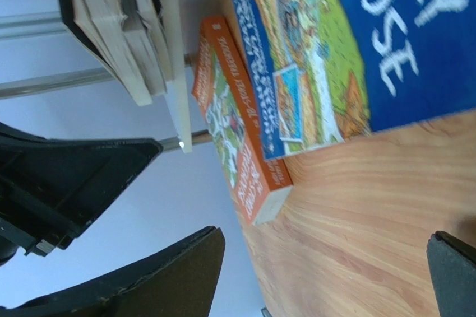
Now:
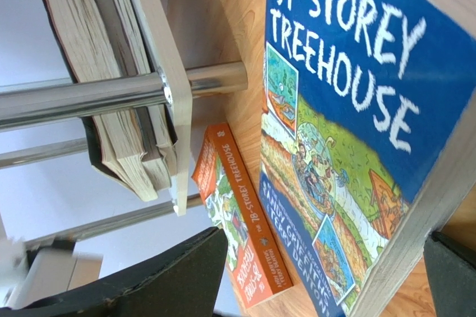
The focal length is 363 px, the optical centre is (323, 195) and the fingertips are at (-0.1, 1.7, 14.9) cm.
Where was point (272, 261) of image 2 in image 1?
[270, 158]
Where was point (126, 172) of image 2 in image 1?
[107, 44]
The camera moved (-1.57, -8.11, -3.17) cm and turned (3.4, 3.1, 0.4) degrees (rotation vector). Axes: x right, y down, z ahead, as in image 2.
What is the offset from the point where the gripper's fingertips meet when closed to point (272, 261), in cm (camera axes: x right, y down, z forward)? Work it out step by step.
Same point in image 1: (270, 158)
Lens distortion: small
With the camera's turn undone = (270, 158) rotated by (-3.4, -3.1, -0.4) degrees = (250, 180)
Shift in y = 180 − 261 = -81 px
Pixels from centre = 180 − 195 = -15 px
Depth = (focal length × move down − pixels from centre × move ahead) ÷ shift = (363 × (-8.11) − (-15) × (-3.17)) ÷ (-81) = (-2943.93 − 47.55) ÷ (-81) = -2991.48 ÷ (-81) = 36.9 cm
Right of the camera = (x − centre x) × depth ÷ focal length = (272 − 323) × 36.9 ÷ 363 = -5.2 cm
Down from the camera = (y − centre y) × depth ÷ focal length = (261 − 195) × 36.9 ÷ 363 = 6.7 cm
Offset = (right, down, depth) − fingertips = (-5.2, 6.7, 36.9) − (-0.1, 1.7, 14.9) = (-5.1, 5.0, 22.0) cm
Between the fingers? no
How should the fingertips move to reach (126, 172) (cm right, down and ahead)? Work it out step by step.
Same point in image 1: (107, 44)
Lens distortion: small
With the camera's turn undone = (107, 44) rotated by (-3.4, -3.1, -0.4) degrees = (84, 66)
Shift in y = 66 − 172 = -106 px
Pixels from centre = 66 − 195 = -129 px
Depth = (focal length × move down − pixels from centre × move ahead) ÷ shift = (363 × (-8.11) − (-129) × (-3.17)) ÷ (-106) = (-2943.93 − 408.93) ÷ (-106) = -3352.86 ÷ (-106) = 31.6 cm
Right of the camera ≈ -17.3 cm
Down from the camera ≈ -2.0 cm
Offset = (right, down, depth) − fingertips = (-17.3, -2.0, 31.6) − (-0.1, 1.7, 14.9) = (-17.2, -3.7, 16.7) cm
Between the fingers? no
